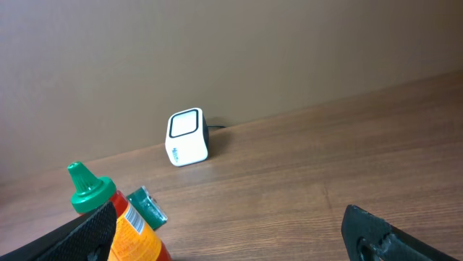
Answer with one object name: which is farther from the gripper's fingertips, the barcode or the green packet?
green packet
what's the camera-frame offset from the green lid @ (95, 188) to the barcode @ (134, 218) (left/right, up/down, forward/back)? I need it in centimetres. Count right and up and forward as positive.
[+2.3, -4.0, +3.2]
